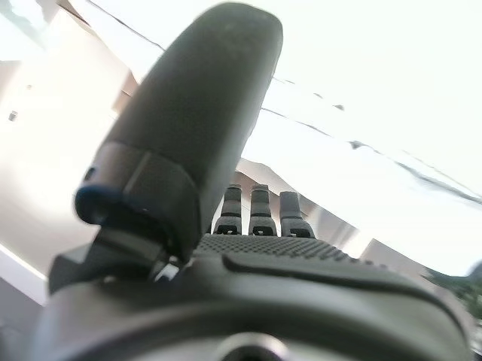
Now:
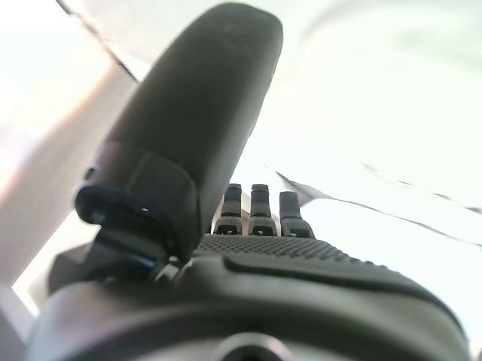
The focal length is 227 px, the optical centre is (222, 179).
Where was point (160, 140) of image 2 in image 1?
on the gripper
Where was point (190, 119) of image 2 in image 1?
on the gripper
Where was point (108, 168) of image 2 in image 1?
on the gripper
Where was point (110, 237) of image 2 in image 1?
on the gripper
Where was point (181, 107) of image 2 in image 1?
on the gripper
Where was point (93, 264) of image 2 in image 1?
on the gripper
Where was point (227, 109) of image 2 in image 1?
on the gripper
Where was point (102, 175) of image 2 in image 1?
on the gripper
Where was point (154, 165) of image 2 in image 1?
on the gripper
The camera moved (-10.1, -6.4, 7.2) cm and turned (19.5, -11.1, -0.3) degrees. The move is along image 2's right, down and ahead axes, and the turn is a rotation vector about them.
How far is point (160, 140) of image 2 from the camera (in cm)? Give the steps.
In image 1: it moves with the camera, so can't triangulate
Depth ≈ 5.0 cm
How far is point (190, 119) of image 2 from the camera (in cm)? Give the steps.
In image 1: it moves with the camera, so can't triangulate
Depth ≈ 5.3 cm
